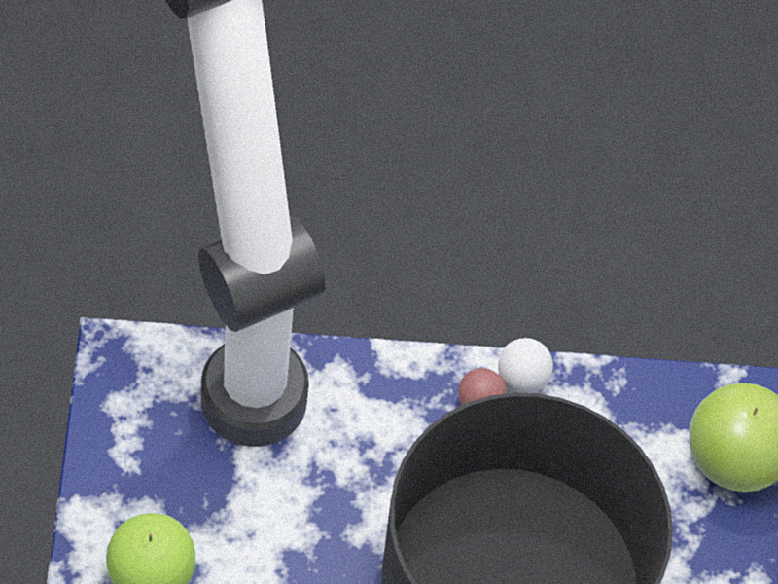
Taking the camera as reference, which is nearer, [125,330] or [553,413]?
[553,413]

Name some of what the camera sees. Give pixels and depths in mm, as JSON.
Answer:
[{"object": "ball", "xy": [479, 384], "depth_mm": 1711}]

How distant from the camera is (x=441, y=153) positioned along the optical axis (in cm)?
273.9

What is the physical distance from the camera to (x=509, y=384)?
173.2cm

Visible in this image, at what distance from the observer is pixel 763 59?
2854 millimetres

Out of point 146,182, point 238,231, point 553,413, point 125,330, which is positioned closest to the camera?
point 238,231

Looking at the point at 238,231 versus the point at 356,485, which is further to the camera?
the point at 356,485

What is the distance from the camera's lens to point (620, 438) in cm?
161.5

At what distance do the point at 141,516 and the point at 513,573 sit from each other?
28.0cm

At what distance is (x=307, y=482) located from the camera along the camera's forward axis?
1.70m

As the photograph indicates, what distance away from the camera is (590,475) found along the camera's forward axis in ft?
5.51

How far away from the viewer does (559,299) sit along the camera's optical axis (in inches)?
104.09

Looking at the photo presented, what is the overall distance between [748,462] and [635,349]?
3.120ft

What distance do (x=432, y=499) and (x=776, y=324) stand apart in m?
1.05

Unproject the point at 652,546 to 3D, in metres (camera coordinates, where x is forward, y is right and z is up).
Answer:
(1.624, 0.191, -0.184)

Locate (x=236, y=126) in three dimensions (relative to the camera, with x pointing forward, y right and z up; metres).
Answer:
(1.446, -0.098, 0.107)

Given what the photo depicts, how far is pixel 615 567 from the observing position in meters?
1.68

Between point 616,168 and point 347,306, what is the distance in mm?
390
